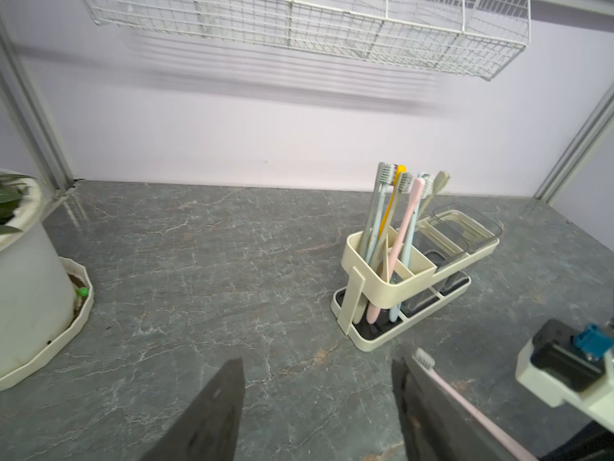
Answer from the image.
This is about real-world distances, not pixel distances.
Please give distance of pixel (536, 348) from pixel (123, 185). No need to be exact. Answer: Approx. 0.65 m.
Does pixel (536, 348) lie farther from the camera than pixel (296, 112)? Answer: No.
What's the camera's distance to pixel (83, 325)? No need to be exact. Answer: Approx. 0.31 m.
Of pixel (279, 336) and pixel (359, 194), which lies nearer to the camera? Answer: Pixel (279, 336).
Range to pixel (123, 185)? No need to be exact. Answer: Approx. 0.52 m.
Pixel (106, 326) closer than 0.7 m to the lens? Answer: Yes.
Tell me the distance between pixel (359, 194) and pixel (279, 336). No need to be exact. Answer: Approx. 0.37 m.
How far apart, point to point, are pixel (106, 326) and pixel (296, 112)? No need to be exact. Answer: Approx. 0.45 m.
